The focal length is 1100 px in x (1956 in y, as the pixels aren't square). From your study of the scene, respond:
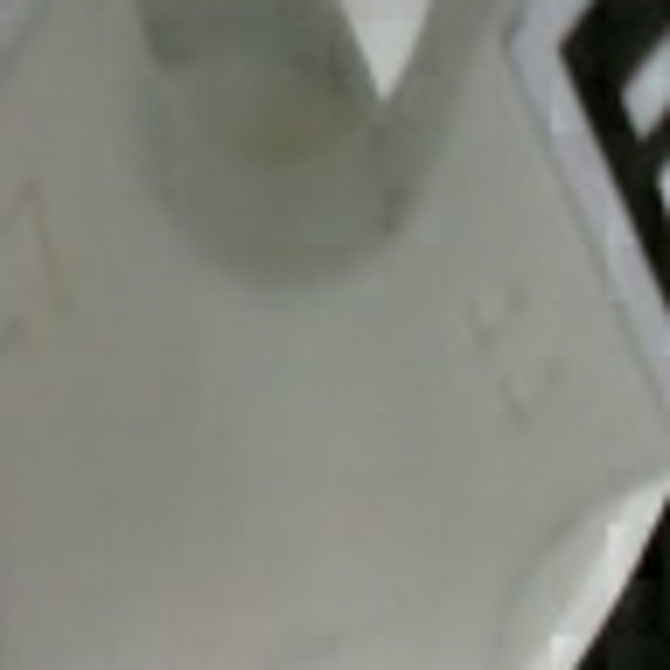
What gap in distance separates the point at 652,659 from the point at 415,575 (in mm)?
162

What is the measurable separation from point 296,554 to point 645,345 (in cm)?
2.9

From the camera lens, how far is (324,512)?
0.086 m

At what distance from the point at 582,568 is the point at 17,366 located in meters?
0.156

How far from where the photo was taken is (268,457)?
0.277ft

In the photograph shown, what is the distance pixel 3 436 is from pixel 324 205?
0.085 feet

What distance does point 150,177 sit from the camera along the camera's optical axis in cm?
7.8

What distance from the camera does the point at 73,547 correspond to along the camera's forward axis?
0.084 m

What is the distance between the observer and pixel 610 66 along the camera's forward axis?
0.080m

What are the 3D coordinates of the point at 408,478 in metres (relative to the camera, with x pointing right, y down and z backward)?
(0.006, 0.006, -0.087)

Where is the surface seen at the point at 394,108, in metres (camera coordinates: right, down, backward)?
(0.004, -0.010, -0.083)

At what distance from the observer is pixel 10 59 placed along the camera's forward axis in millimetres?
73

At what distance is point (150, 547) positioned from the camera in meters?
0.085

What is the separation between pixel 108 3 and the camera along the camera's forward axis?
0.244 feet

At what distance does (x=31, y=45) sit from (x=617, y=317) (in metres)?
0.045

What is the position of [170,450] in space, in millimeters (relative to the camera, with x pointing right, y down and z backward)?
(-12, 5, -83)

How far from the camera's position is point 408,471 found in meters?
0.087

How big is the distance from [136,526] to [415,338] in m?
0.023
